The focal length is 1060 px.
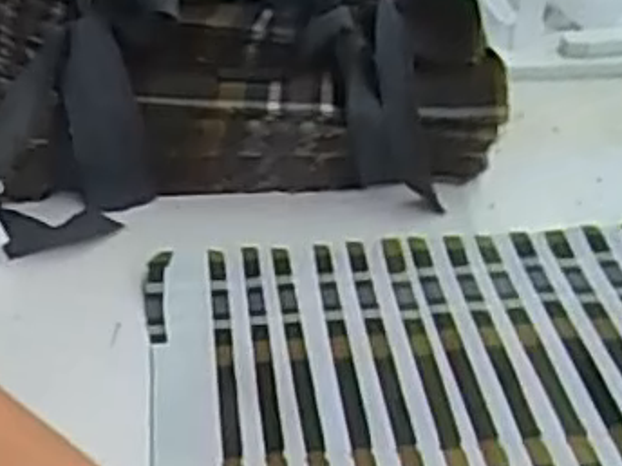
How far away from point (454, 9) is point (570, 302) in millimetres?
155

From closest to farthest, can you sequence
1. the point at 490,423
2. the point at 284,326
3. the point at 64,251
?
1. the point at 490,423
2. the point at 284,326
3. the point at 64,251

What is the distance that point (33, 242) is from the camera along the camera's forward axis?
1.609 feet

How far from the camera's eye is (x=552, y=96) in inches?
24.07

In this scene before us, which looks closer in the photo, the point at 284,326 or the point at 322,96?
the point at 284,326

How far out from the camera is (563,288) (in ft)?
1.562

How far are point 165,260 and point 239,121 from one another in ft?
0.270

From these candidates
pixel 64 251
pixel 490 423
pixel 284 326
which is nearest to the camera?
pixel 490 423

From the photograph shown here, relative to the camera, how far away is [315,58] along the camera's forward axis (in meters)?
0.523

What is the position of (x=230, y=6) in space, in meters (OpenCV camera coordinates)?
(-0.042, -0.117, 0.546)

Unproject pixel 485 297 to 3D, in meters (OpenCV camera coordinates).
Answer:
(0.075, 0.028, 0.472)

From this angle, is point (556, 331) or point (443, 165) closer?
point (556, 331)

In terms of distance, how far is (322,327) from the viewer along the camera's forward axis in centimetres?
45.5

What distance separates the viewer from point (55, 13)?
54.7 centimetres

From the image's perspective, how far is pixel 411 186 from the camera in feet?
1.768

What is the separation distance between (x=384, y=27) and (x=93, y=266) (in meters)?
0.183

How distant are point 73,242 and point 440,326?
7.23 inches

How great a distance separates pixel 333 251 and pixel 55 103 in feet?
0.509

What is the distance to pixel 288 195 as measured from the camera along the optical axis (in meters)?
0.536

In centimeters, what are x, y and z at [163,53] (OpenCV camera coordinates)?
(-7.4, -9.0, 52.6)

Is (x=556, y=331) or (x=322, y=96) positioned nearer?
(x=556, y=331)

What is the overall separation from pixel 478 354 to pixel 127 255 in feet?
0.546

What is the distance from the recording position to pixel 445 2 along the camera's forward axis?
1.736 ft
